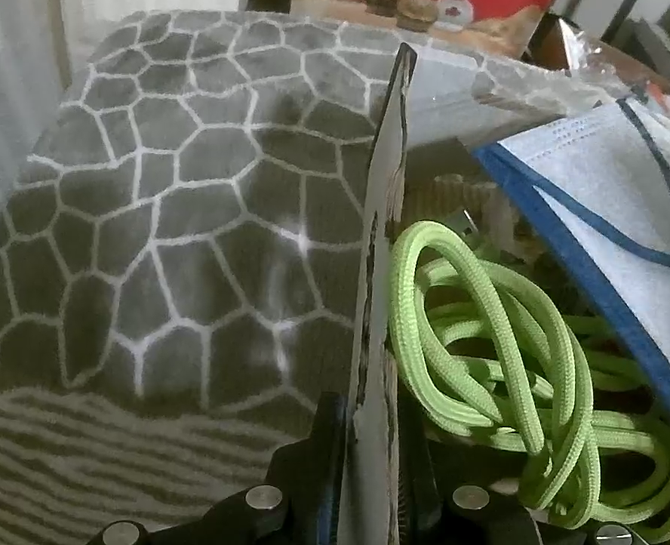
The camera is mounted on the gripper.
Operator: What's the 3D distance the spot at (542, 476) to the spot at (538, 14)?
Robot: 23.8 inches
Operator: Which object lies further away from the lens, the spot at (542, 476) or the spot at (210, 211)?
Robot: the spot at (210, 211)
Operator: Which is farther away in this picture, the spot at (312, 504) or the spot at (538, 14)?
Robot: the spot at (538, 14)
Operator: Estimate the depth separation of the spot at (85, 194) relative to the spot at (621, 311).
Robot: 2.6 inches
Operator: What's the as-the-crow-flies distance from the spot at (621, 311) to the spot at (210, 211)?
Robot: 5.7 inches
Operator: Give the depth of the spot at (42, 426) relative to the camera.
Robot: 4.9 inches
